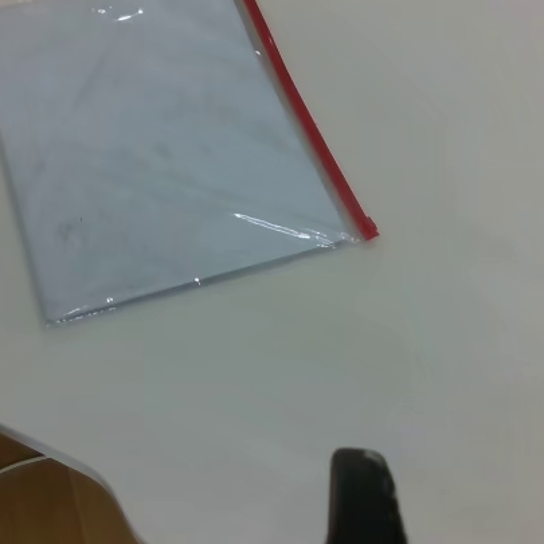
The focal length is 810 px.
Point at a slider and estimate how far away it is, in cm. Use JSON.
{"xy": [371, 231], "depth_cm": 57.0}
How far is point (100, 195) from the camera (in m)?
0.583
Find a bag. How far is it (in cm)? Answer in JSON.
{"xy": [151, 141], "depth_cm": 61.1}
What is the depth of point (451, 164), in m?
0.607
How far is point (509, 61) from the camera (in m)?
0.667
